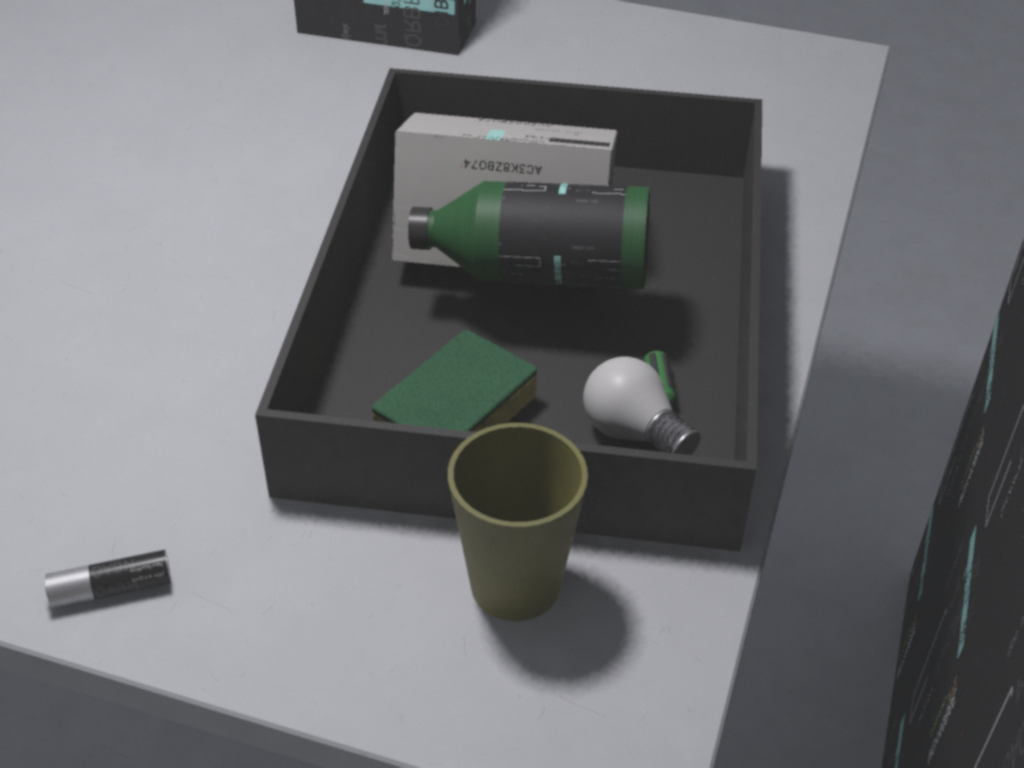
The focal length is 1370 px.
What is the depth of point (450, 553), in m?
0.85
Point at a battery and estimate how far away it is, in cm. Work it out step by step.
Pixel: (107, 578)
Opposite edges: (45, 591), (169, 566)
Span in pixels = √((169 − 45)² + (591 − 566)²) = 126 px
Physical span ≈ 7.2 cm
Distance from the camera = focal length × physical span ÷ span in pixels = 1370 × 7.2 ÷ 126 = 78.3 cm
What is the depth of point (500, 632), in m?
0.80
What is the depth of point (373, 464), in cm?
84.2
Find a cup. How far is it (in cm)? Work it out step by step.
Pixel: (516, 491)
Opposite edges: (484, 609), (530, 424)
Span in pixels = √((530 − 484)² + (609 − 424)²) = 191 px
Physical span ≈ 11.4 cm
Distance from the camera = focal length × physical span ÷ span in pixels = 1370 × 11.4 ÷ 191 = 81.8 cm
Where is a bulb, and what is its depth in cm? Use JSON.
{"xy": [636, 407], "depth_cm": 87.6}
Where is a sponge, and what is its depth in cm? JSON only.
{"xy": [461, 388], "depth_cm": 90.1}
